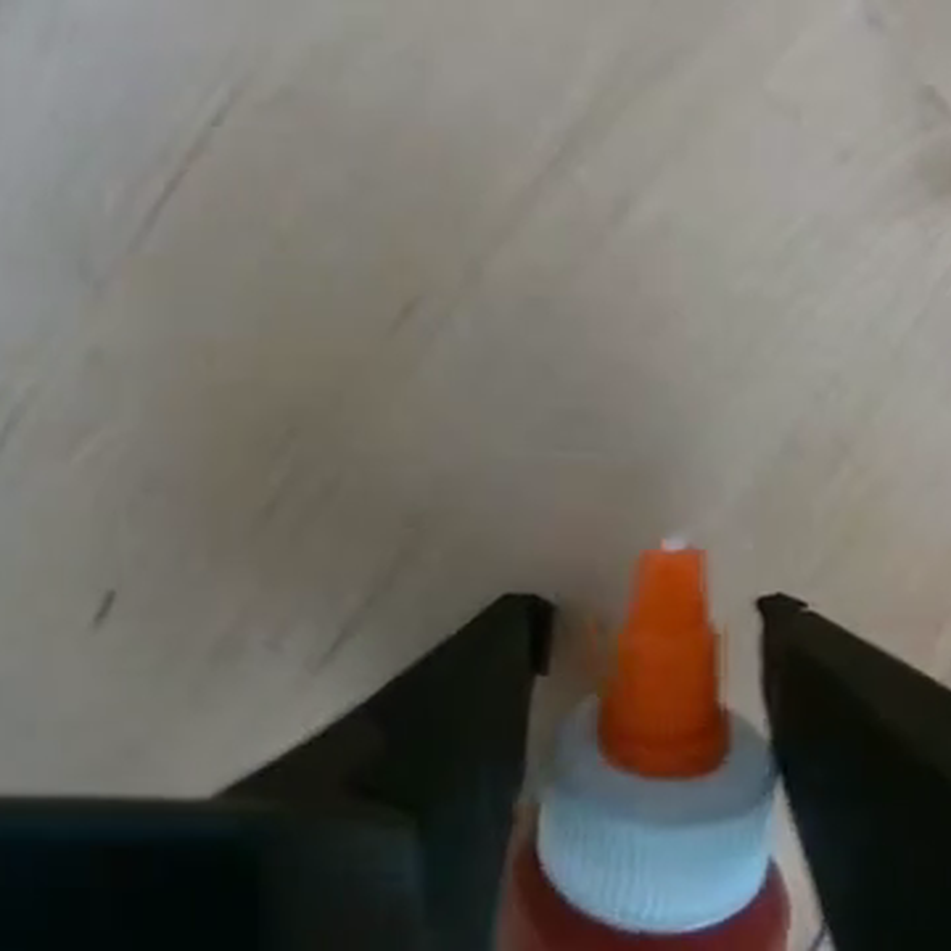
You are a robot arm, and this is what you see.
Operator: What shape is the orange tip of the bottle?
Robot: A tapered cone, narrower at the top
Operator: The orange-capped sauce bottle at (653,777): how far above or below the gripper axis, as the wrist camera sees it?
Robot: down: 0.4cm
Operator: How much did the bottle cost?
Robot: I can't tell the bottle's price from a photo.
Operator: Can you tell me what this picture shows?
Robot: A bottle with an orange tip and a pale ribbed collar sits between two dark gripper fingers, above a pale, streaked surface.
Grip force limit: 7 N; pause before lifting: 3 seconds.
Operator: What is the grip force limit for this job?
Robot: 7 N
